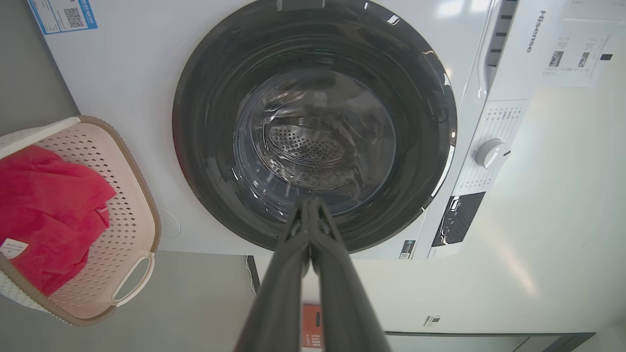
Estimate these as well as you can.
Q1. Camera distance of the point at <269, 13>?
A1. 12.5 inches.

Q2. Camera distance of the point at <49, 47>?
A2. 15.5 inches.

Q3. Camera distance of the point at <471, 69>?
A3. 14.6 inches.

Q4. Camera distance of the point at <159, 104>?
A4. 16.8 inches.

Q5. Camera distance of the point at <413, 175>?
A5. 17.4 inches.

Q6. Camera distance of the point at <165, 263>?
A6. 29.1 inches.

